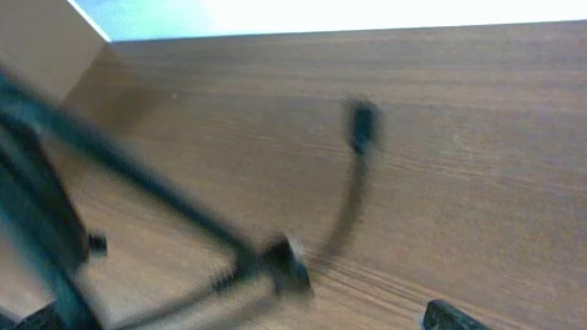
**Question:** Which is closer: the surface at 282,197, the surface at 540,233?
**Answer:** the surface at 540,233

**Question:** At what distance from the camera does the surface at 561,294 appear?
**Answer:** ~15.1 in

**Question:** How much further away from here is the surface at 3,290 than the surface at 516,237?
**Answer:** ~9.5 in

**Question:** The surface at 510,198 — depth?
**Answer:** ~17.5 in

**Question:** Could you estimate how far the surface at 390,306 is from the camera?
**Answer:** ~16.9 in

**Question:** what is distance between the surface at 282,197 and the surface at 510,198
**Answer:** ~10.5 in

